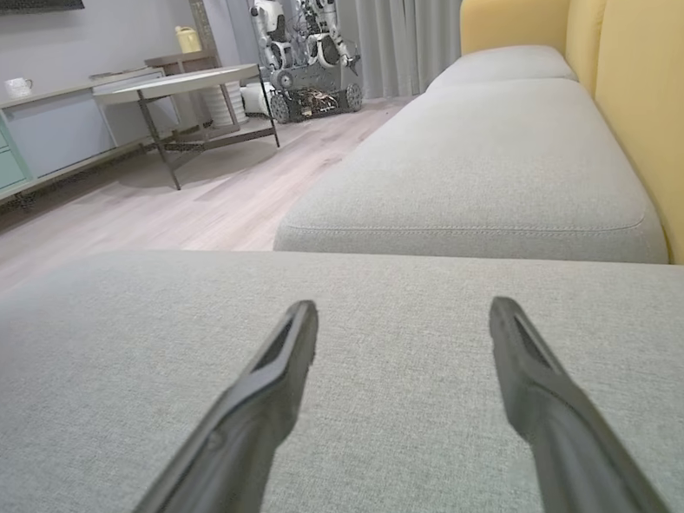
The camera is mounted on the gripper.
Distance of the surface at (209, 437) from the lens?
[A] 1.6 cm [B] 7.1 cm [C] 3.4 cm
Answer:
B
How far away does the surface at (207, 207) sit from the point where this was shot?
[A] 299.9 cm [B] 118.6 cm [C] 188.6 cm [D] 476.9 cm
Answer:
C
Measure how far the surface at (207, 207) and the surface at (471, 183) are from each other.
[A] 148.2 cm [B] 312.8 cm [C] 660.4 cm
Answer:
A
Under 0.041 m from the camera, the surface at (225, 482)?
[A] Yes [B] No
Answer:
B
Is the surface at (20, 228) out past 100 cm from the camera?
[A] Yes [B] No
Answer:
A
